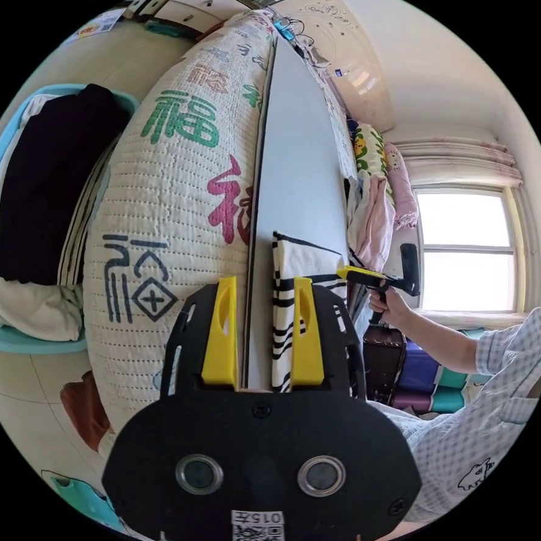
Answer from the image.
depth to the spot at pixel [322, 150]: 41.4 centimetres
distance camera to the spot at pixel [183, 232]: 15.1 centimetres
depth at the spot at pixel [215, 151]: 17.7 centimetres
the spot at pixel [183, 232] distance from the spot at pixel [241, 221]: 7.9 centimetres
